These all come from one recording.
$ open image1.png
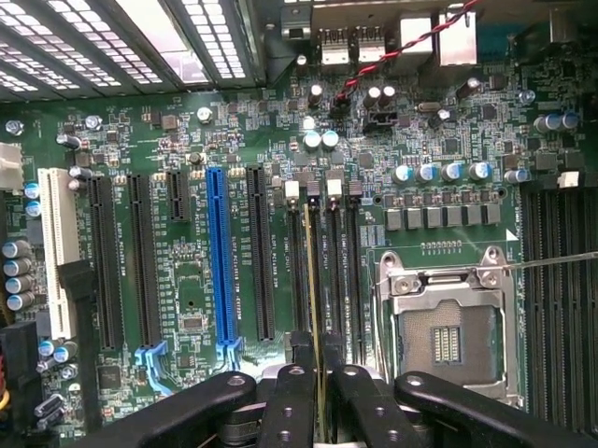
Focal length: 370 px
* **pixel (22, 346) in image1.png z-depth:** 0.185 metres
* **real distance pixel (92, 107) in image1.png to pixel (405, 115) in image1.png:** 0.166 metres
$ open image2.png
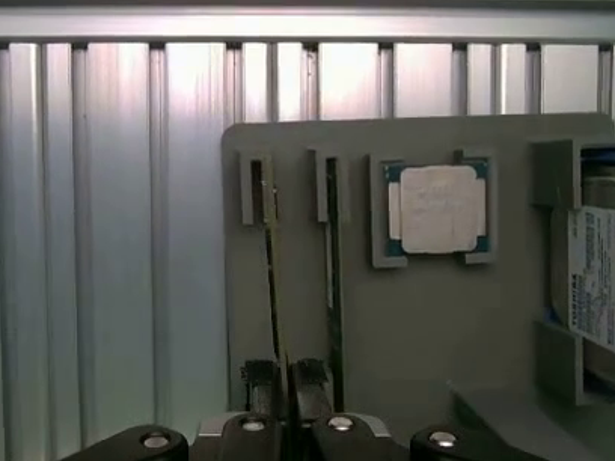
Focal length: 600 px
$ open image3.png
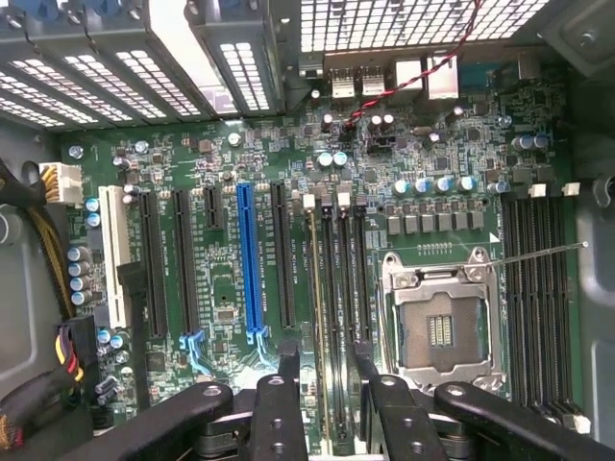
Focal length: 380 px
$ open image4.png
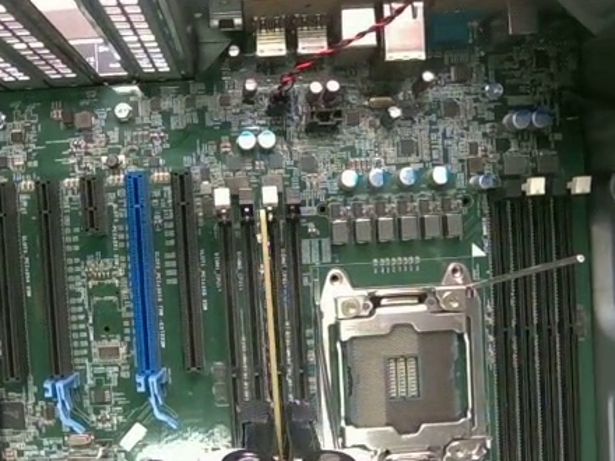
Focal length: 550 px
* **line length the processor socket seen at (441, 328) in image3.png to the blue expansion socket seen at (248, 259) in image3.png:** 0.129 metres
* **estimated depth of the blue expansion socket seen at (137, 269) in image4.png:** 0.240 metres
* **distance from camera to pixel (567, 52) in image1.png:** 0.195 metres
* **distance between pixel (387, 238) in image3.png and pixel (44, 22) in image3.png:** 0.195 metres
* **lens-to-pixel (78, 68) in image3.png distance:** 0.154 metres
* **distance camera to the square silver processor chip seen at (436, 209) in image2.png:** 0.300 metres
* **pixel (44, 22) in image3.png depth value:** 0.128 metres
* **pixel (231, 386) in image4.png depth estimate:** 0.250 metres
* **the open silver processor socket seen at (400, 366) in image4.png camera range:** 0.258 metres
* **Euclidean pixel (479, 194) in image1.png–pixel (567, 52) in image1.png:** 0.089 metres
